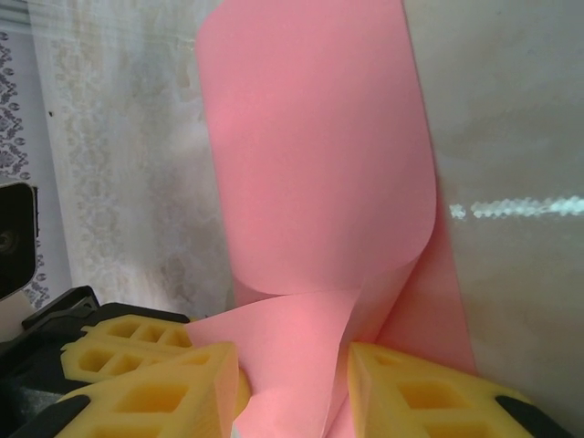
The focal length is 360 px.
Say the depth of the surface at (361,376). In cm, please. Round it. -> 8 centimetres
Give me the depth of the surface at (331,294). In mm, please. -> 107 millimetres
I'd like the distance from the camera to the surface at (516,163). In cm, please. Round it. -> 7 centimetres
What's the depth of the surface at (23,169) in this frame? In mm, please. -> 595 millimetres
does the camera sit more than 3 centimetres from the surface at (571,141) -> yes
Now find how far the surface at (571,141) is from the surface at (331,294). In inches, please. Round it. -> 3 inches
